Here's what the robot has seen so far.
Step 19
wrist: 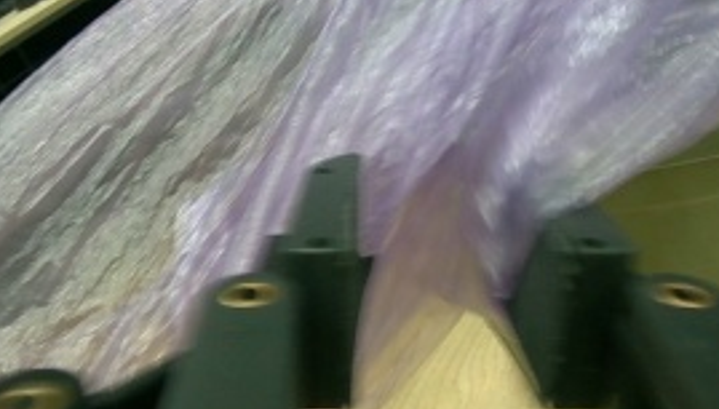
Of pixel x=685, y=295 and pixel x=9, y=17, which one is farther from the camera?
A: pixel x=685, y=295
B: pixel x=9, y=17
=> B
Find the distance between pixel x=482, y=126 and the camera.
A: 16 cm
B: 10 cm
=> B
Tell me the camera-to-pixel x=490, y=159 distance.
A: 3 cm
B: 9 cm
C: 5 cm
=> B
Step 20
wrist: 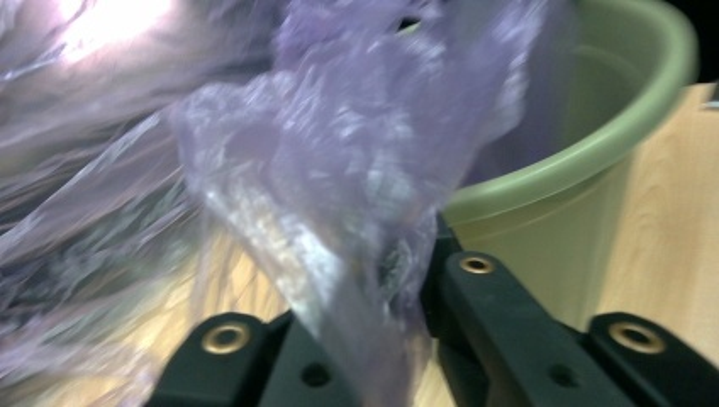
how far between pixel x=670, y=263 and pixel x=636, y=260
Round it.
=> 2 cm.
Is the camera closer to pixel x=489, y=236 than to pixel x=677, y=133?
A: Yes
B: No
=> A
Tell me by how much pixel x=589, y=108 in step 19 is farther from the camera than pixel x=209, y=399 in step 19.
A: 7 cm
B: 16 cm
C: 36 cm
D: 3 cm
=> D
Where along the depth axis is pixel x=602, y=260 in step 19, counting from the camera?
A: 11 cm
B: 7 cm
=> B
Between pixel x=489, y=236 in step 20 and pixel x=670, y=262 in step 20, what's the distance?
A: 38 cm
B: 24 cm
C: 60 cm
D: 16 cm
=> B
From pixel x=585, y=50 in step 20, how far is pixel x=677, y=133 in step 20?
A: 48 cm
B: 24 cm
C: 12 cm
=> B
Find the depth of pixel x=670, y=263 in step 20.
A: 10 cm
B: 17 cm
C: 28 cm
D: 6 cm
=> C
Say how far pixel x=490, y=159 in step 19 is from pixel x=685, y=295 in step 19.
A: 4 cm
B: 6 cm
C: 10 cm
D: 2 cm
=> A
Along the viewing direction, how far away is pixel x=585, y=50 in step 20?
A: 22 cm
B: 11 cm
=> A
